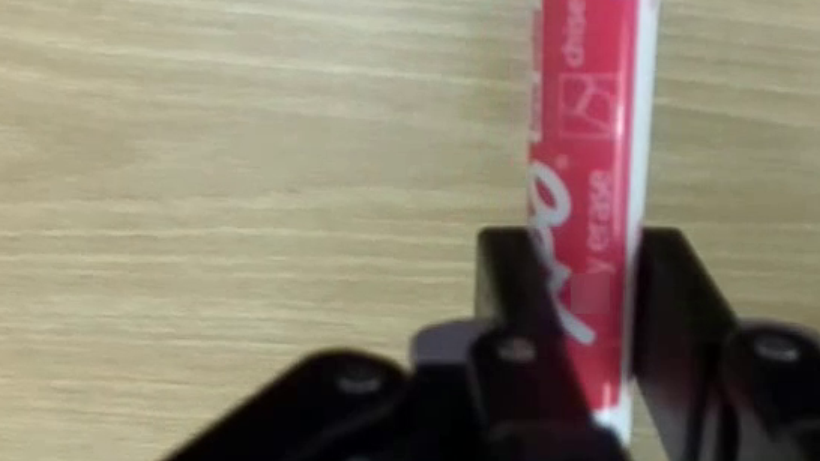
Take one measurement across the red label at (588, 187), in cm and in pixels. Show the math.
Actual size ≈ 1.4 cm
Edges: (528, 186), (629, 188)
Size in pixels = √((629 - 528)² + (188 - 186)²) = 101 px
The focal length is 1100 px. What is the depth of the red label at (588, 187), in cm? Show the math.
Distance from the camera = focal length × actual size / size in pixels = 1100 × 1.4 / 101 = 15.2 cm
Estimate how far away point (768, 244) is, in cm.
37.8
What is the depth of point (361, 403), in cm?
11.5
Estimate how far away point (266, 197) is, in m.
0.38
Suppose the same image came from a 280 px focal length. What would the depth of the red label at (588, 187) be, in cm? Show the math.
Distance from the camera = focal length × actual size / size in pixels = 280 × 1.4 / 101 = 3.9 cm
